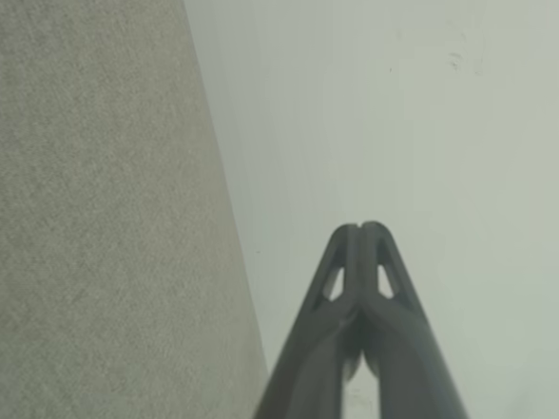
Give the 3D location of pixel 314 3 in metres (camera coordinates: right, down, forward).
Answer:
(0.039, -0.233, 0.525)

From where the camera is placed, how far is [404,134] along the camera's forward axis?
0.594 meters

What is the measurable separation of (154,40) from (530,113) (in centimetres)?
46.7

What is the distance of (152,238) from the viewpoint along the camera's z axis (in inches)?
11.74

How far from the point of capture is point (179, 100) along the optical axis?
1.101ft

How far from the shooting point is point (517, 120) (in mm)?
559

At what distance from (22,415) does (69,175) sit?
9.9 cm

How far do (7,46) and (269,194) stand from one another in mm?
493

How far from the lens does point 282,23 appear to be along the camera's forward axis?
543 mm

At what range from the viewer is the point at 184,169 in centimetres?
34.2

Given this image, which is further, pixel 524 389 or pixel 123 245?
pixel 524 389

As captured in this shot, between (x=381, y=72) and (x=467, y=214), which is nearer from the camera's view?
(x=381, y=72)

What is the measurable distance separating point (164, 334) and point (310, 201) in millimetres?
391

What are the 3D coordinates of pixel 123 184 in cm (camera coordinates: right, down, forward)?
(-8.1, -1.3, 26.9)

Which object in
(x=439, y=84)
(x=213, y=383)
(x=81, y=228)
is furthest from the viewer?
(x=439, y=84)

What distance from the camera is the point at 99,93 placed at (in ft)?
0.818

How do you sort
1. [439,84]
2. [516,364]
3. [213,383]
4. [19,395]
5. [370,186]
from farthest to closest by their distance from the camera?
[516,364], [370,186], [439,84], [213,383], [19,395]

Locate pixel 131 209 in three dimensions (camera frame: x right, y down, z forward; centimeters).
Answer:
(-7.8, 0.0, 27.5)

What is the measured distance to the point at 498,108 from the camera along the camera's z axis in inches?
21.82

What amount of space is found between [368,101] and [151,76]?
33.8 cm

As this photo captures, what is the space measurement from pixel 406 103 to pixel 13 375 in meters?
0.495

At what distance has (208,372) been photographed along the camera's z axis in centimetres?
37.8

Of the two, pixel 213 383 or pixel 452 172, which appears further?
pixel 452 172
